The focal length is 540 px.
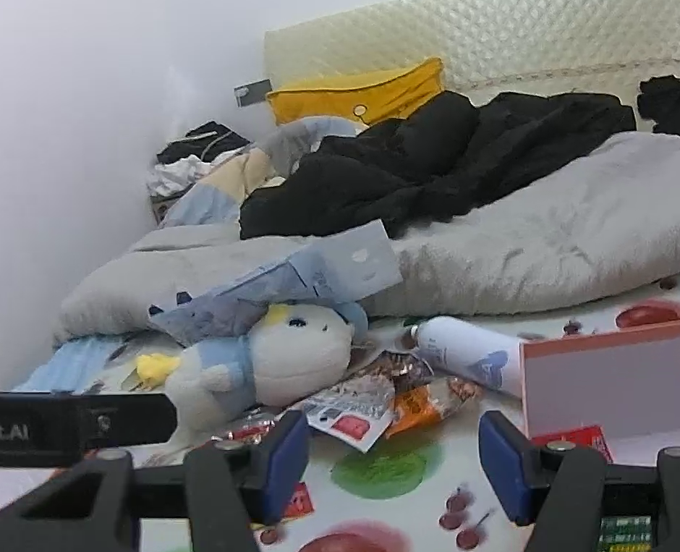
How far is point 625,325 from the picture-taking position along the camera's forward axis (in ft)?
1.870

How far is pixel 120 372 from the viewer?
2.575ft

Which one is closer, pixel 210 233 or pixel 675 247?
pixel 675 247

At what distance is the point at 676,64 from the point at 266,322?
180.7cm

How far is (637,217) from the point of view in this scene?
0.633 metres

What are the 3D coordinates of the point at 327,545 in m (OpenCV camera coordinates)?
(-0.015, 0.224, 0.409)

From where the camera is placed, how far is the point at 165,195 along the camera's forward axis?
194.4 centimetres

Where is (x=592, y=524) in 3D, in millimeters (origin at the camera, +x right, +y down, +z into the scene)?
(34, 35, 63)

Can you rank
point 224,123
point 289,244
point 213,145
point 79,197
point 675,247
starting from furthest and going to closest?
point 224,123 > point 213,145 > point 79,197 > point 289,244 > point 675,247

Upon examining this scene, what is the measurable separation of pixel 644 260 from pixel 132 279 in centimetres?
81.4

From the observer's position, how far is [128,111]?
187.9 centimetres

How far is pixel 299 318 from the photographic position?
598 mm

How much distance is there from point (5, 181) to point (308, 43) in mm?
1220

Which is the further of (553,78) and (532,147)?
(553,78)

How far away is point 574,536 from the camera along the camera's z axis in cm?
6.0

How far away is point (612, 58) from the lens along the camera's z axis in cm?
163.2

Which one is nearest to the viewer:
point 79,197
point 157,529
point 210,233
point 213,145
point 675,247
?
point 157,529

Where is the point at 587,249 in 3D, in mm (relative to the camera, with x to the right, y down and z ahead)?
(314, -36, 633)

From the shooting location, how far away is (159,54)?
6.783 ft

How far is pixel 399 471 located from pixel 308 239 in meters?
0.495

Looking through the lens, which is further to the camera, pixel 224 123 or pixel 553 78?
pixel 224 123

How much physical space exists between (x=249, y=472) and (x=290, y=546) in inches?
14.91

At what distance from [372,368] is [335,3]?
1.770m
